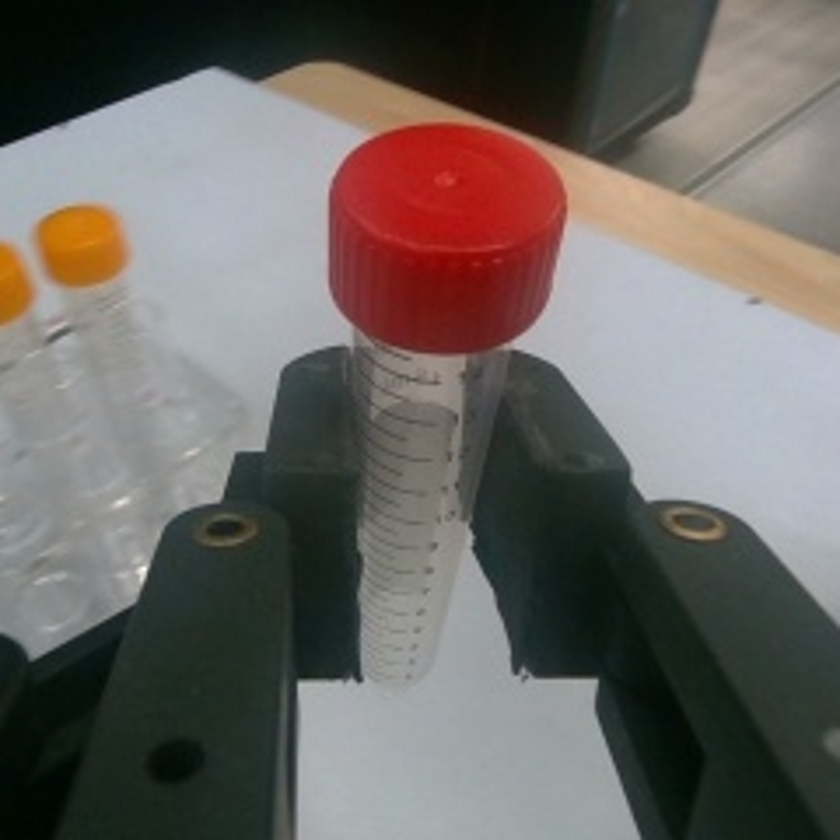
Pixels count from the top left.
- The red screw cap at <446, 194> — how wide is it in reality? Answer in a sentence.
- The red screw cap at <446, 194> measures 0.018 metres across.
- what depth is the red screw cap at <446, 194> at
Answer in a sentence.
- In this image, the depth of the red screw cap at <446, 194> is roughly 0.059 metres.
